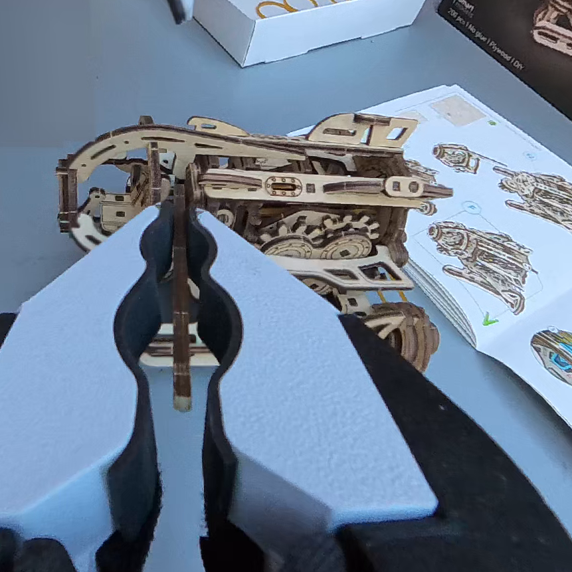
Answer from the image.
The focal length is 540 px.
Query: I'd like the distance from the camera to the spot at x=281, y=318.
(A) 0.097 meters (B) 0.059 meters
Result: A
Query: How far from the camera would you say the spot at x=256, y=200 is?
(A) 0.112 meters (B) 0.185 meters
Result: B
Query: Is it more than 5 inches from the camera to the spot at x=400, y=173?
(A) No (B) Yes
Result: B
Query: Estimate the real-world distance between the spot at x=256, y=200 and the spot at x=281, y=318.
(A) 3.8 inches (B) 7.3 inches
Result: A
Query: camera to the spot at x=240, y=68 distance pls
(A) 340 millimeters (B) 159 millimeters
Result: A
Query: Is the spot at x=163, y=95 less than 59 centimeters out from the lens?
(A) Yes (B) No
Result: A
